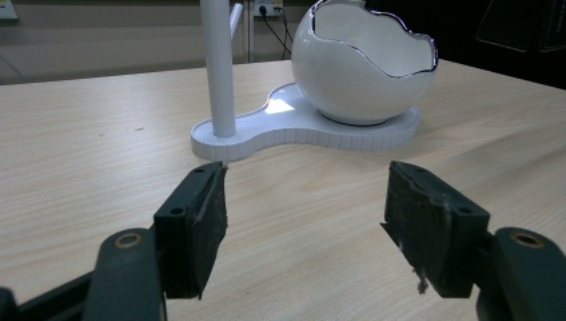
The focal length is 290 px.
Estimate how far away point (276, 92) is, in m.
0.343
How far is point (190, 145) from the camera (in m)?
0.258
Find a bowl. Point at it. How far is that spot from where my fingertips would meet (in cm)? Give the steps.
Where the fingertips would meet: at (309, 177), depth ≈ 11.2 cm
Bowl: at (365, 63), depth ≈ 21.9 cm
Forward = object depth - fingertip depth = 21.9 - 11.2 = 10.7 cm
Right of the fingertips ≈ 5.3 cm
Down from the fingertips ≈ -8.0 cm
Total distance = √(forward² + right² + down²) = √(10.7² + 5.3² + (-8.0)²) = 14.4 cm
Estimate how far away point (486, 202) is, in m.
0.207
